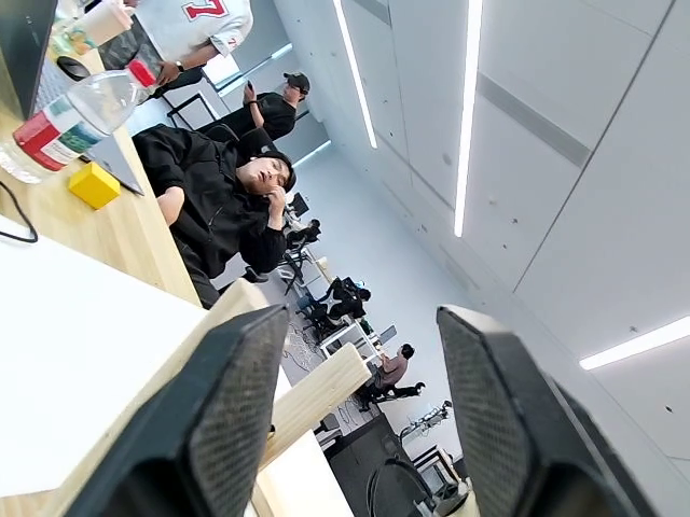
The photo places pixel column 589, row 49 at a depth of 1.76 meters.
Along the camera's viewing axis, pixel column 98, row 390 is 0.33 meters out.
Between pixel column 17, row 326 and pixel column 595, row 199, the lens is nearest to pixel column 17, row 326.
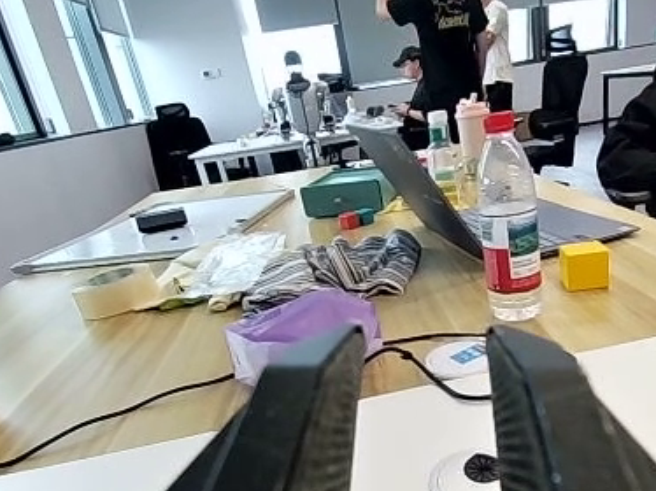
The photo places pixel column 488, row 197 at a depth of 0.55 meters.
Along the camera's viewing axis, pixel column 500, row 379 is 0.08 meters out.
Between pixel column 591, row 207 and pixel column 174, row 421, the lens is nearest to pixel column 174, row 421.
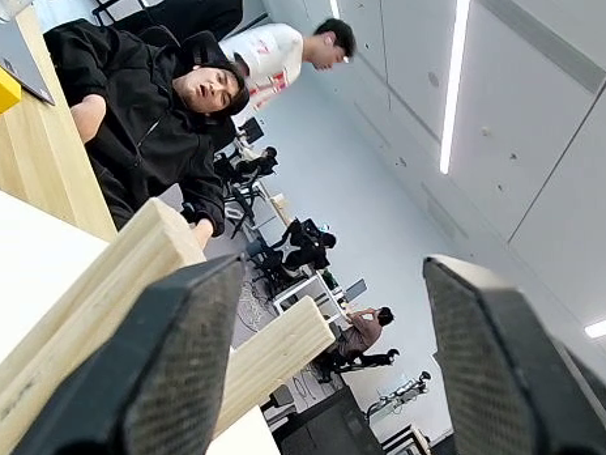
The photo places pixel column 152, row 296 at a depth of 0.07 meters.
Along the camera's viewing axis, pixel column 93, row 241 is 0.57 meters out.
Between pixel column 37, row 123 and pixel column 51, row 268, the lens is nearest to pixel column 51, row 268.
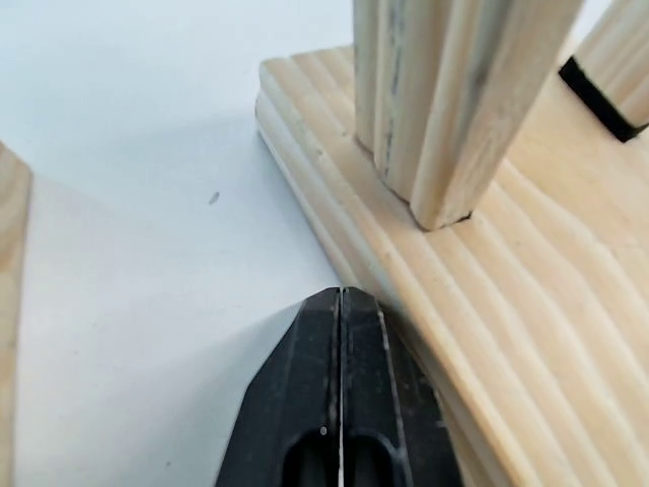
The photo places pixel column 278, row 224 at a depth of 0.11 meters.
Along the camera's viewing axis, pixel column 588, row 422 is 0.07 meters out.
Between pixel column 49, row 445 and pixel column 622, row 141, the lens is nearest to pixel column 49, row 445.
